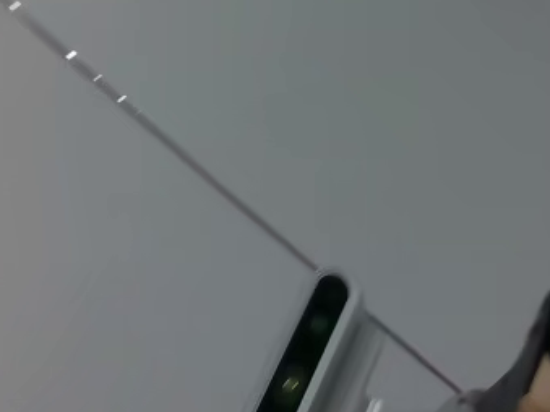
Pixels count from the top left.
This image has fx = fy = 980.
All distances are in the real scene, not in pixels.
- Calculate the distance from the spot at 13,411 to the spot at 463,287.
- 39.8 centimetres
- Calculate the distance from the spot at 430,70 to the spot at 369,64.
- 5.5 centimetres
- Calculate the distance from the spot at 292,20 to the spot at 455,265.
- 25.9 centimetres
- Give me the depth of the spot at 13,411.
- 86.5 centimetres
